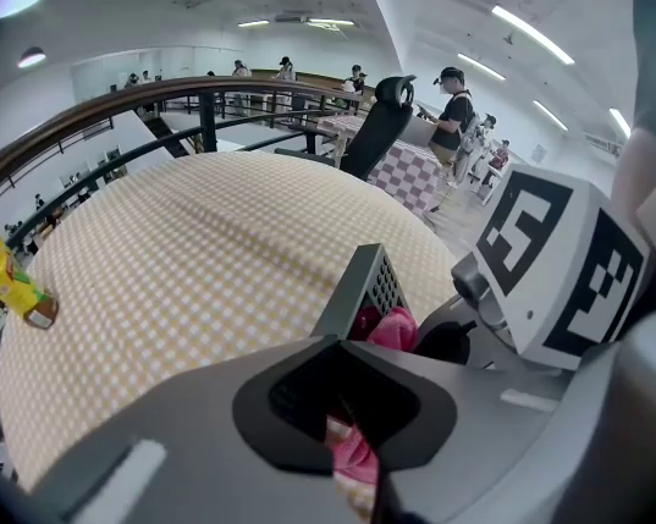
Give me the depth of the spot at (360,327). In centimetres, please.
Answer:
13.1
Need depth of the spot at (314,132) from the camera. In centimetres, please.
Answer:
94.6
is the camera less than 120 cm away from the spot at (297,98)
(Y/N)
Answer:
N
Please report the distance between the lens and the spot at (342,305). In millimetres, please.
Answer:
129
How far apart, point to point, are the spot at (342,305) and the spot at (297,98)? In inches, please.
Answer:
161.6
